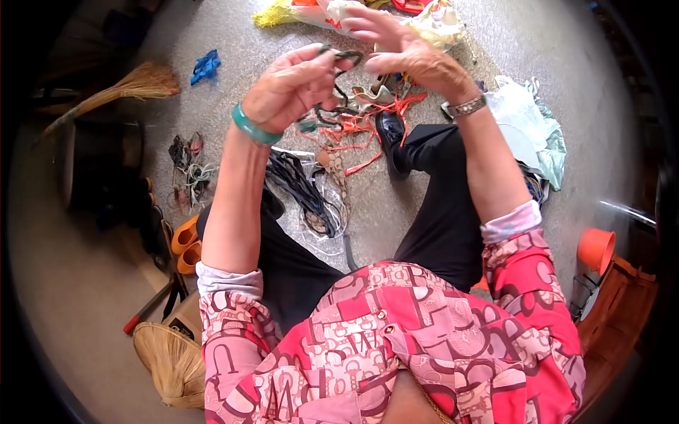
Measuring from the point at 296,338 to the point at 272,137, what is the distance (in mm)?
222

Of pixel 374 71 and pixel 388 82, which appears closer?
pixel 374 71

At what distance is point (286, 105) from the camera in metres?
0.199

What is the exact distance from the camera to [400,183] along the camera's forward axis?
706mm

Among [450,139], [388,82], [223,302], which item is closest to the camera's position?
[223,302]

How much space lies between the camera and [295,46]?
578 mm

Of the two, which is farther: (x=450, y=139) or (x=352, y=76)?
(x=352, y=76)

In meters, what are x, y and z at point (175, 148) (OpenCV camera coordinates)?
(-0.659, -0.254, 0.657)

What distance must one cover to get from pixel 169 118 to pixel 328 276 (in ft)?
2.900

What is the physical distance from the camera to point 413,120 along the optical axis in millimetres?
653

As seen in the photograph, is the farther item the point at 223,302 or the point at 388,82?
the point at 388,82

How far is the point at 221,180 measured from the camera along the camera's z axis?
20.8 cm

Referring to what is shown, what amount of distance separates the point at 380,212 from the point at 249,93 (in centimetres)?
61.3

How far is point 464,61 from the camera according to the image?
0.579 metres

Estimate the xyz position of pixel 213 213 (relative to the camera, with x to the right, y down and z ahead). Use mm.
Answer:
(-142, 2, 215)

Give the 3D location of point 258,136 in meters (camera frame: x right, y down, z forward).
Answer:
(-0.083, -0.076, 0.201)

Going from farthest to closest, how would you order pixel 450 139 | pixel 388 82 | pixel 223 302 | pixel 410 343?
pixel 388 82 → pixel 450 139 → pixel 223 302 → pixel 410 343

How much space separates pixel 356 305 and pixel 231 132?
0.236 metres

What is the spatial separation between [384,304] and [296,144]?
58.4cm

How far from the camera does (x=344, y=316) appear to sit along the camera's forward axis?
236 millimetres

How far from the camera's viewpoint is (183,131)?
0.639 meters

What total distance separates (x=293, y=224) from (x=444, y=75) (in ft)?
2.136

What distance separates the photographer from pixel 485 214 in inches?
9.30
